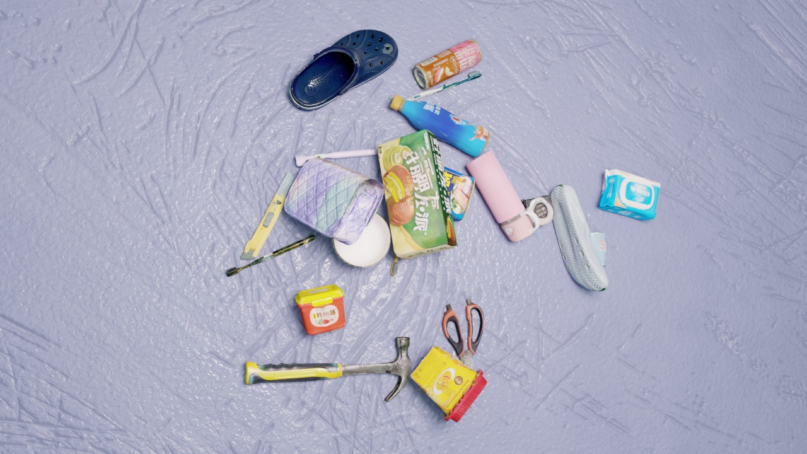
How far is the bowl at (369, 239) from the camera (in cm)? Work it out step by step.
Edge pixels: (338, 256), (388, 225)
Real size across the line of sight ≈ 11.7 cm
Size in the image = √((388 - 338)² + (256 - 225)²) = 59 px
Focal length ≈ 580 px
Depth = focal length × real size / size in the image = 580 × 11.7 / 59 = 115.0 cm
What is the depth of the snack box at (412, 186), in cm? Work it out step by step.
Edge pixels: (404, 135), (427, 254)
Real size across the line of sight ≈ 24.1 cm
Size in the image = √((427 - 404)² + (254 - 135)²) = 121 px
Depth = focal length × real size / size in the image = 580 × 24.1 / 121 = 115.5 cm
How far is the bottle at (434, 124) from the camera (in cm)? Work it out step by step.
Edge pixels: (392, 99), (485, 146)
Real size across the line of sight ≈ 22.2 cm
Size in the image = √((485 - 392)² + (146 - 99)²) = 104 px
Depth = focal length × real size / size in the image = 580 × 22.2 / 104 = 123.8 cm
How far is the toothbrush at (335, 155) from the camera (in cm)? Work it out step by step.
Edge pixels: (295, 161), (376, 151)
Real size across the line of sight ≈ 16.9 cm
Size in the image = √((376 - 295)² + (161 - 151)²) = 82 px
Depth = focal length × real size / size in the image = 580 × 16.9 / 82 = 119.5 cm
